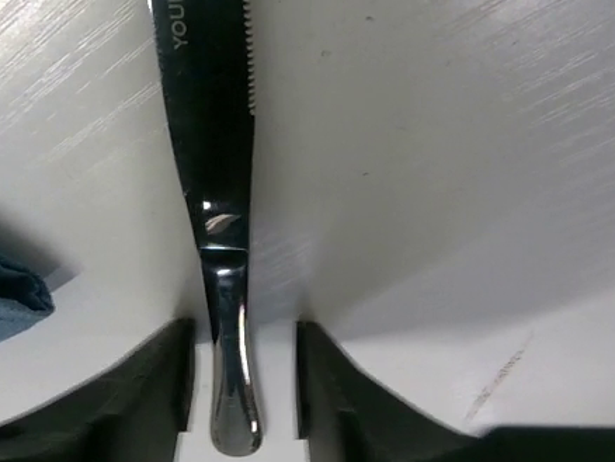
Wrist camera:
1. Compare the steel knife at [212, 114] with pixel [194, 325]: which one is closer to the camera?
the steel knife at [212, 114]
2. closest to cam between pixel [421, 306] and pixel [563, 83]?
pixel [563, 83]
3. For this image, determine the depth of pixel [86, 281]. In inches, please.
5.2 in
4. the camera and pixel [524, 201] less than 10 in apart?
yes
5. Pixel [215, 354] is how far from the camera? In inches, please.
5.4 in
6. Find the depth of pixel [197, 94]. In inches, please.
3.7 in
